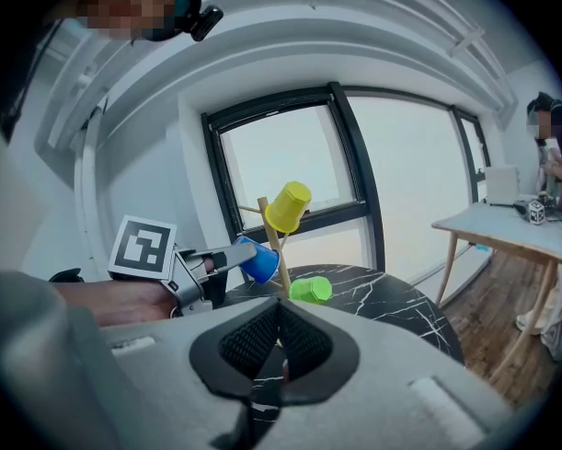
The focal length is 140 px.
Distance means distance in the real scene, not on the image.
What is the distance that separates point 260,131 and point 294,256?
881 mm

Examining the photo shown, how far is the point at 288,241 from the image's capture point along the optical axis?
91.5cm

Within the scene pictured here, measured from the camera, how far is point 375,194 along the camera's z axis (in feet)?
2.51

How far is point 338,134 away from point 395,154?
47.5cm

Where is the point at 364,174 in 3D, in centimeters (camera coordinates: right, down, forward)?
(51.3, -31.2, 75.2)

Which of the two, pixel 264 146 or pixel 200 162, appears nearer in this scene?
pixel 200 162

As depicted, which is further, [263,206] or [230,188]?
[230,188]

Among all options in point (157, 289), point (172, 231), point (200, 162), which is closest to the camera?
point (157, 289)

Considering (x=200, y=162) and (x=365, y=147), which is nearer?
(x=200, y=162)

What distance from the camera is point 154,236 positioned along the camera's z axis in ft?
0.38

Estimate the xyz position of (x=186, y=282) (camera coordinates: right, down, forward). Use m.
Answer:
(-0.099, 0.060, 0.122)

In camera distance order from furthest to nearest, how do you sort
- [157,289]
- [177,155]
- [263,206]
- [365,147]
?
[365,147]
[177,155]
[263,206]
[157,289]

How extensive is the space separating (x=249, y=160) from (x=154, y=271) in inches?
35.54

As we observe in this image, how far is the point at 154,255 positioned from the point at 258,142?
3.071 ft

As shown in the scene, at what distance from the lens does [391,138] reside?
2.612 feet

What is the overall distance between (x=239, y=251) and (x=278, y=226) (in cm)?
8.7

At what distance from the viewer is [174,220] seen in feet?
1.82

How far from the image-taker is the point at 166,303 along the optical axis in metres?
0.11

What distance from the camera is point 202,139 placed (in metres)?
0.72

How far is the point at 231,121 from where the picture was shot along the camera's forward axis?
0.75 m

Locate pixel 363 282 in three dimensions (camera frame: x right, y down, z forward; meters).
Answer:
(0.282, 0.193, 0.411)

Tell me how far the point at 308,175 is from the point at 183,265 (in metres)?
0.89

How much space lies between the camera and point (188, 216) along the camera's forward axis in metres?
0.55
